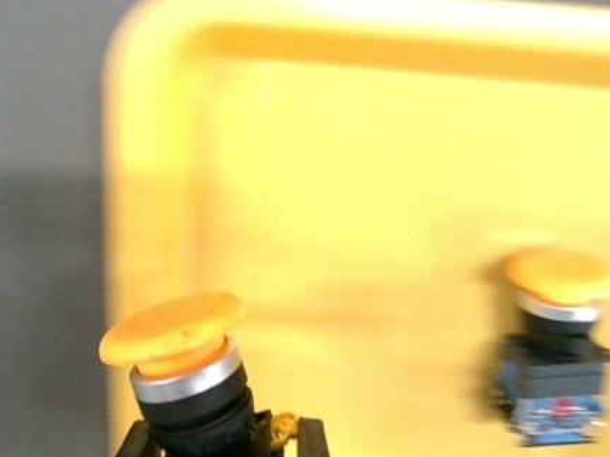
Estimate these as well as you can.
Judging by eye, the yellow-capped button at 173,333 is 14 cm from the camera.
The spot at 366,69 has a depth from the camera of 22 cm.
The spot at 408,217 lies at a distance from the yellow-capped button at 173,333 of about 13 cm.
